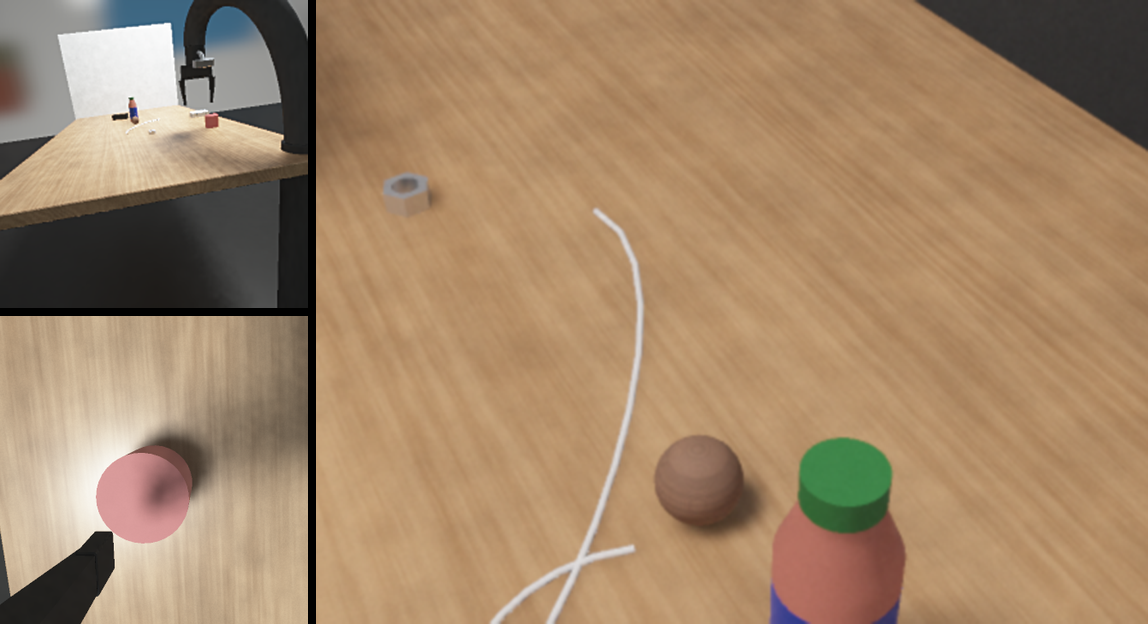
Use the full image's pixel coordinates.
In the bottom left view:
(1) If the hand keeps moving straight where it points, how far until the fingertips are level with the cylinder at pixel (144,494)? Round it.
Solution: 5 cm
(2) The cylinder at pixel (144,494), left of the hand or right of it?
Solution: left
